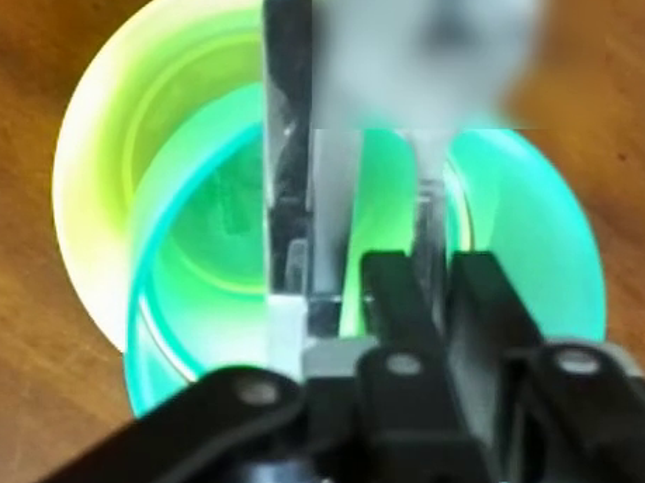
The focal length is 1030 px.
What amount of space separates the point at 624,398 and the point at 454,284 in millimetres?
45

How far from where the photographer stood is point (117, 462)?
0.349 feet

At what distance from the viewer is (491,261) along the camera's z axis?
0.540ft

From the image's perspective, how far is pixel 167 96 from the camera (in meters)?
0.297

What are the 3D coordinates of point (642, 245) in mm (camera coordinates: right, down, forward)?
(106, 1, 354)

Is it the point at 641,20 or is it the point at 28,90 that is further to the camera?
the point at 641,20

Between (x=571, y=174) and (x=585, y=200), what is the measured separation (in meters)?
0.010

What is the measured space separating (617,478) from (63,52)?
0.234m

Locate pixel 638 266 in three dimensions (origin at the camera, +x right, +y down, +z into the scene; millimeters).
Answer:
(105, 8, 355)

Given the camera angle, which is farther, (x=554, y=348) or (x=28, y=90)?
(x=28, y=90)

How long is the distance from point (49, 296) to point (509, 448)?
206 millimetres

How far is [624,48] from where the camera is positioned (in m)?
0.337

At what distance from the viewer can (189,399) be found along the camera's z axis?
11.9 centimetres

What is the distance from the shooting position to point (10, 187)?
0.992 feet

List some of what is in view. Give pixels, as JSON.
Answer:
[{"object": "fork", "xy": [287, 89]}, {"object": "green cup", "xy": [536, 257]}]

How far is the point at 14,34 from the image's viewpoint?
29.3cm

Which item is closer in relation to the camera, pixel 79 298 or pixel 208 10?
pixel 208 10

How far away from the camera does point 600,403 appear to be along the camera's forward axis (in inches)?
4.82
